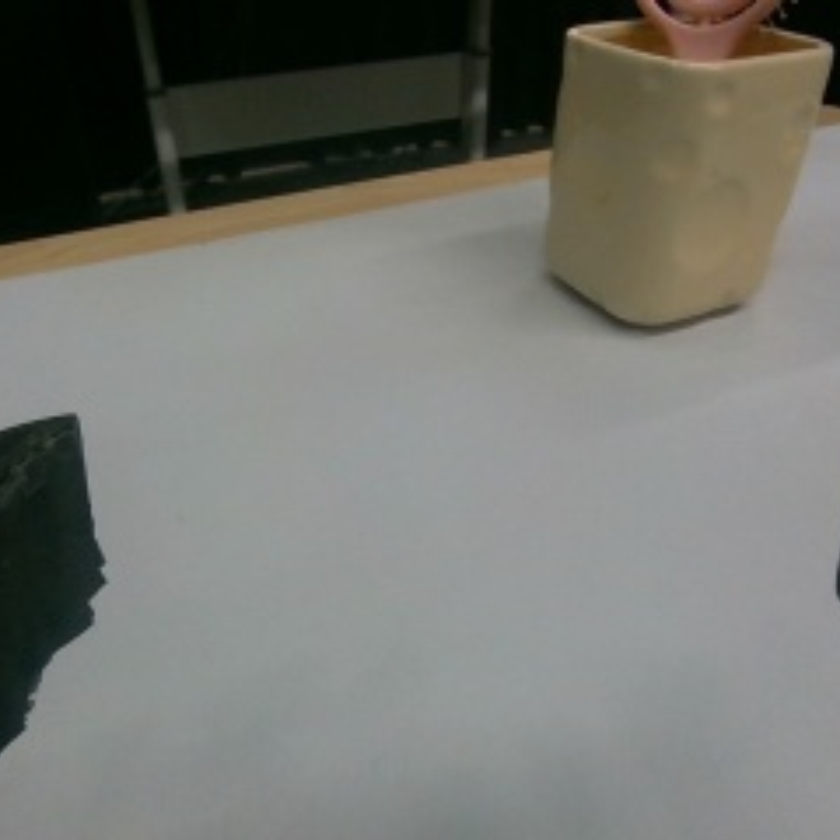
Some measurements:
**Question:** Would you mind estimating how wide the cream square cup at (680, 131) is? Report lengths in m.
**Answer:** 0.097m

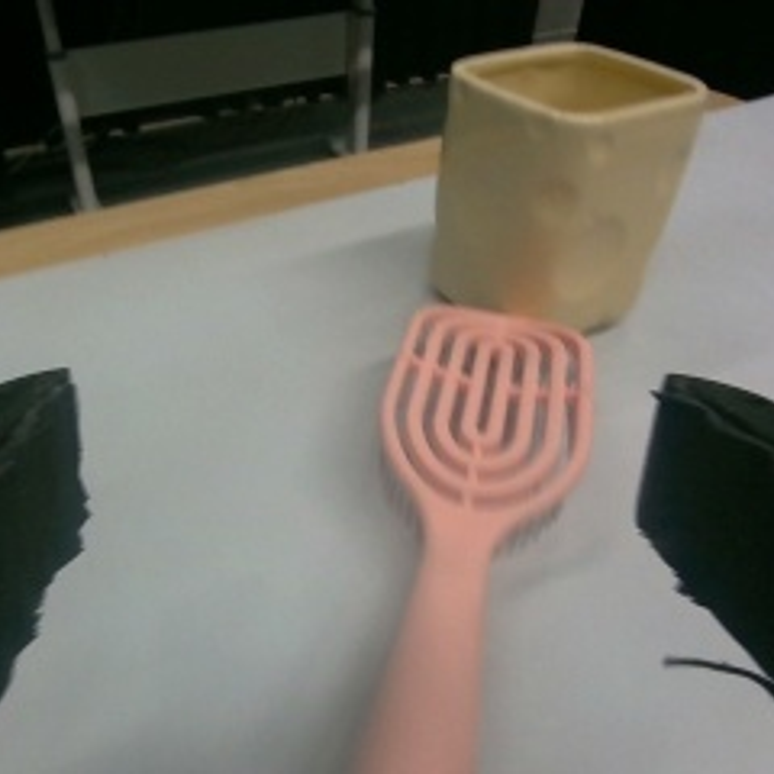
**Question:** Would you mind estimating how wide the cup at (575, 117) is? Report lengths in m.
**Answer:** 0.096m

